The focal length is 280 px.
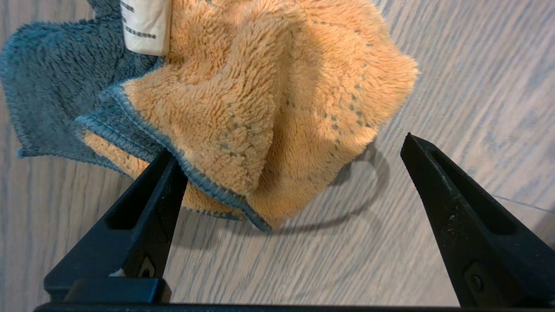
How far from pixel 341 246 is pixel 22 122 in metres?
0.19

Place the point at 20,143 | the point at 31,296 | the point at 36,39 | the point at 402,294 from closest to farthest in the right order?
the point at 36,39 → the point at 20,143 → the point at 31,296 → the point at 402,294

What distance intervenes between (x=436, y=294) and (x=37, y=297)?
0.964ft

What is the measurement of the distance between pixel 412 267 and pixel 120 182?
21.0 cm

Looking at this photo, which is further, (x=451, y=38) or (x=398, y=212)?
(x=398, y=212)

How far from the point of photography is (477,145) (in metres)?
0.17

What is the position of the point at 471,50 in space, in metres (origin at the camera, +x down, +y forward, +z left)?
(-0.057, 0.147, -0.106)

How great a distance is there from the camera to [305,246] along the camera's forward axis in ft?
0.61

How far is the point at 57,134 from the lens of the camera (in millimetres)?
126

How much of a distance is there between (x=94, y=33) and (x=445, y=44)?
0.17 metres

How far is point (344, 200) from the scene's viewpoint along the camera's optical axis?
0.17 meters

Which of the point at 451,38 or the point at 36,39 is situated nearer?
the point at 36,39

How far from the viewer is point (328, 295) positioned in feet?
0.68

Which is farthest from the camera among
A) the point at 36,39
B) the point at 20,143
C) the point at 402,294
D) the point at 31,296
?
the point at 402,294

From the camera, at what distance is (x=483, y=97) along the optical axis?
0.16 meters

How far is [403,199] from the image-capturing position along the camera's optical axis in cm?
18.1

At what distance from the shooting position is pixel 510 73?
0.16 meters

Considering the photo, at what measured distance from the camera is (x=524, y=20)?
14.5 centimetres

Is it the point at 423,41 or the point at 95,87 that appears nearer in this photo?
the point at 95,87

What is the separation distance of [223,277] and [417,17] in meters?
0.19

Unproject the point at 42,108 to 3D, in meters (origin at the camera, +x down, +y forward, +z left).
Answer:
(-0.021, 0.122, 0.103)

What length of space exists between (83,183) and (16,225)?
4.9 cm

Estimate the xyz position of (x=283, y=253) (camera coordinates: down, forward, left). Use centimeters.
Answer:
(6.6, 18.5, -0.5)
